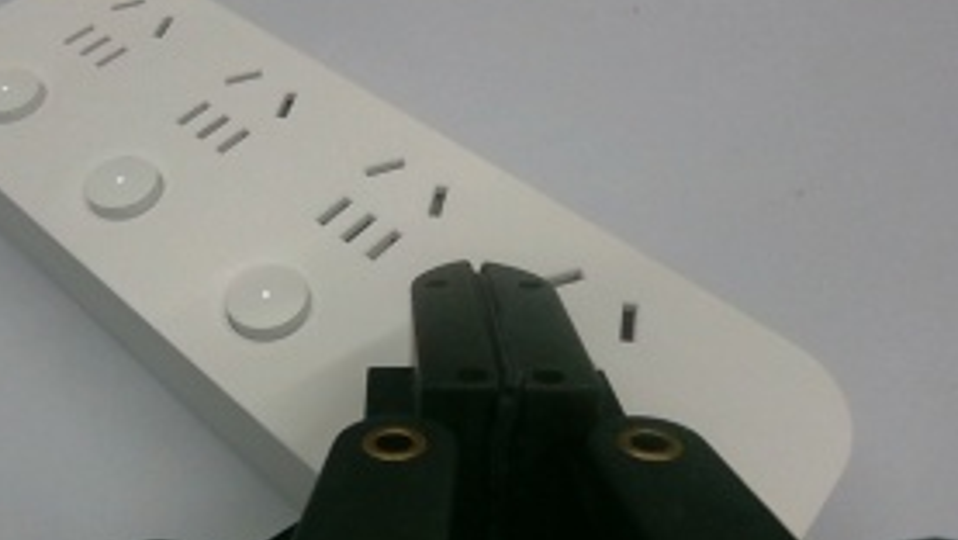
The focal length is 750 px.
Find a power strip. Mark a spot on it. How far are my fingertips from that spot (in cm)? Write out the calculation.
Where the fingertips would meet: pixel (455, 331), depth ≈ 10.8 cm
Power strip: pixel (236, 199), depth ≈ 14.7 cm
Forward = object depth − fingertip depth = 14.7 − 10.8 = 3.9 cm
Right of the fingertips ≈ -4.1 cm
Down from the fingertips ≈ -2.8 cm
Straight-line distance = √(forward² + right² + down²) = √(3.9² + (-4.1)² + (-2.8)²) = 6.3 cm
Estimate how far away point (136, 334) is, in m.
0.146
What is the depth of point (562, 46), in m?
0.217
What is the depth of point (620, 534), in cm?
7.0
